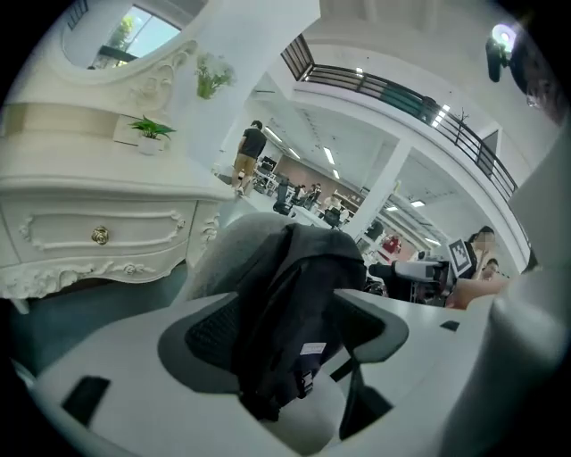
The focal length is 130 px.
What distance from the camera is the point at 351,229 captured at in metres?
1.950

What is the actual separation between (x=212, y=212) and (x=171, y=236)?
4.56 inches

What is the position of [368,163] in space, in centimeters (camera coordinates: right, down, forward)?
(237.4, -185.9, 333.9)

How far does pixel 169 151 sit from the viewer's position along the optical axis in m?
0.309

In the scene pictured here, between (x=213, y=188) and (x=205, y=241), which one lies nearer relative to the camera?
(x=213, y=188)

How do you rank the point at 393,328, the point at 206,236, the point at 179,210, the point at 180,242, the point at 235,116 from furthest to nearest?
1. the point at 235,116
2. the point at 206,236
3. the point at 180,242
4. the point at 179,210
5. the point at 393,328

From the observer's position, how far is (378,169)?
3210mm

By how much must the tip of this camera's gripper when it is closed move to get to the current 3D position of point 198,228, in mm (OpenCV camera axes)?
(-235, -53, 204)

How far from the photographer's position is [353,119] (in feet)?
5.772

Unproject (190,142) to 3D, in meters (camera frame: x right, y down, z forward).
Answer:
(-0.354, -0.317, 0.388)

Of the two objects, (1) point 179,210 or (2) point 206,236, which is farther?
(2) point 206,236

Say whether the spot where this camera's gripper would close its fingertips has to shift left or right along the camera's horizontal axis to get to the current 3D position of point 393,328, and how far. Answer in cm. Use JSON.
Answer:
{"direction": "right", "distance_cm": 3.1}

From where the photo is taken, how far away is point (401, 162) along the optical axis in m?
1.509

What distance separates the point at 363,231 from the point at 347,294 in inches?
87.65

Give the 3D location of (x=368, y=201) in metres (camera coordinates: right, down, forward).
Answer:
(1.213, -0.394, 1.797)

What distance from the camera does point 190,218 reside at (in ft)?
0.913

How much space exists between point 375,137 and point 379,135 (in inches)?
16.91

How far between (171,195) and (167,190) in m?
0.012

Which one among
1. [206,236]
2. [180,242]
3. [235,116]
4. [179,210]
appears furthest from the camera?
[235,116]

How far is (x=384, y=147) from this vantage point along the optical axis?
7.179 ft

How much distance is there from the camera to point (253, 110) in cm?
283.6

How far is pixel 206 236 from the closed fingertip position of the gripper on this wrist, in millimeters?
333

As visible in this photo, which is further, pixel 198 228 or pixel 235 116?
pixel 235 116

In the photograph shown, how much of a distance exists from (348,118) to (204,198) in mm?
2689

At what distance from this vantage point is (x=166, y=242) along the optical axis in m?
0.234

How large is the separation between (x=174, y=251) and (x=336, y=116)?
2.916 metres
